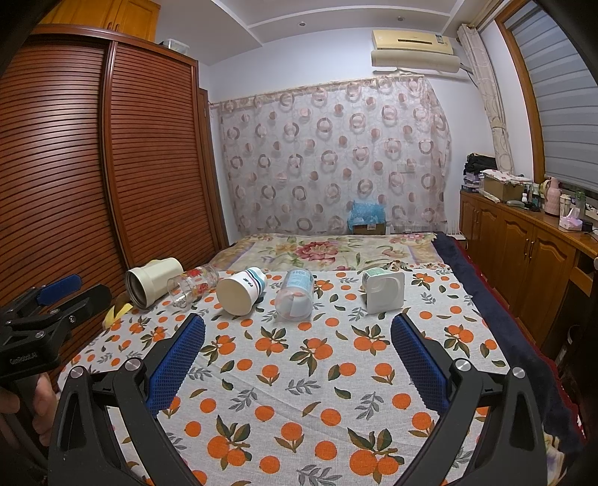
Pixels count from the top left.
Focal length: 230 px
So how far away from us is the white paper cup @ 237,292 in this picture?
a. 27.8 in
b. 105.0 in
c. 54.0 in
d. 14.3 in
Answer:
d
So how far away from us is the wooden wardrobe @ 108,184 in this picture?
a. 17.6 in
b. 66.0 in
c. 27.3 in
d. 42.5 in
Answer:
c
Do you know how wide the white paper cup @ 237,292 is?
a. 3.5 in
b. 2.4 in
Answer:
a
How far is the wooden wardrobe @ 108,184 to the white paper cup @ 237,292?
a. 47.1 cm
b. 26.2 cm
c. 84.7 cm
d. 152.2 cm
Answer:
c
